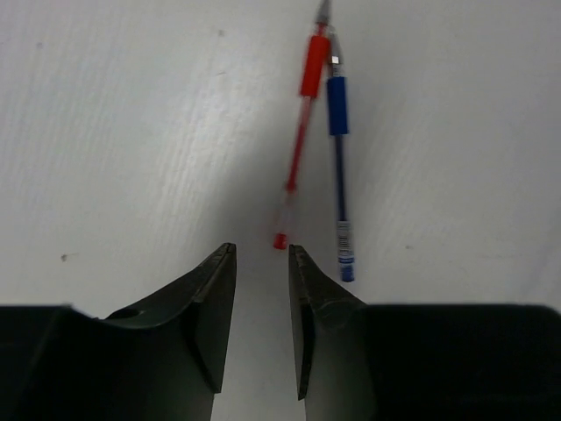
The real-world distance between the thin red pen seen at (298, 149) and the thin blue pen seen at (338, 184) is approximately 0.03 m.
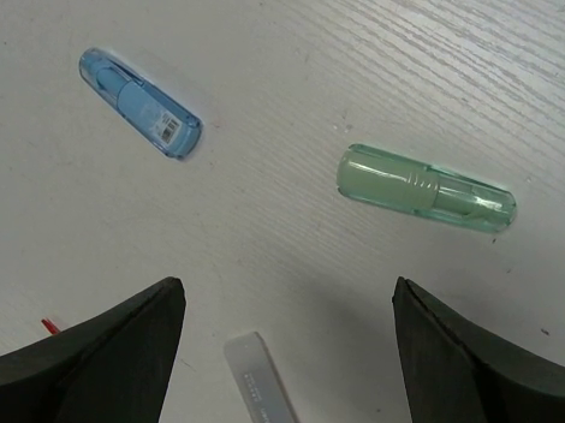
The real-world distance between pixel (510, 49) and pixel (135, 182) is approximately 0.22 m.
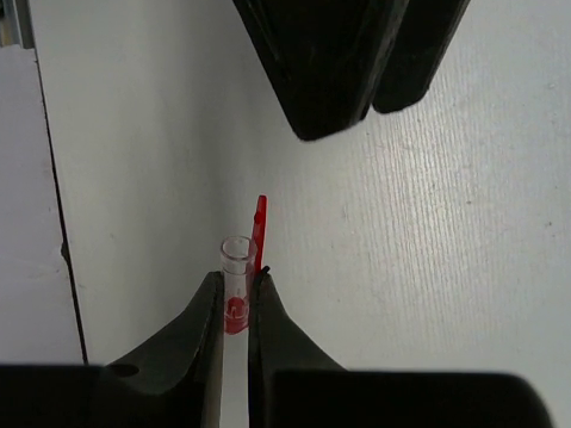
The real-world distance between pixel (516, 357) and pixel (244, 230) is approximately 0.21 m.
